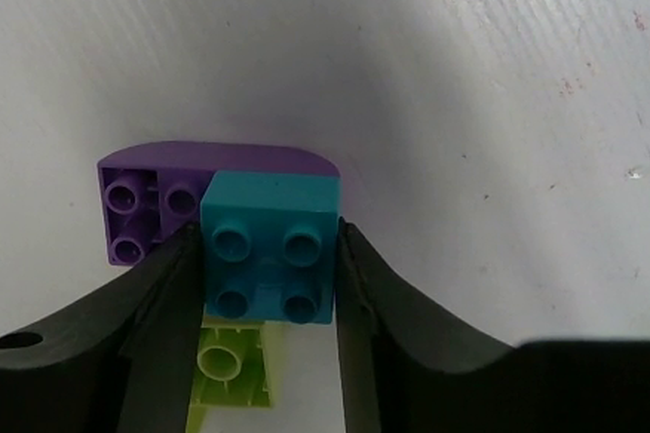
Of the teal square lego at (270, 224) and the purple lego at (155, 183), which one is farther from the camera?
The purple lego.
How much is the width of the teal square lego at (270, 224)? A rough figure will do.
29 millimetres.
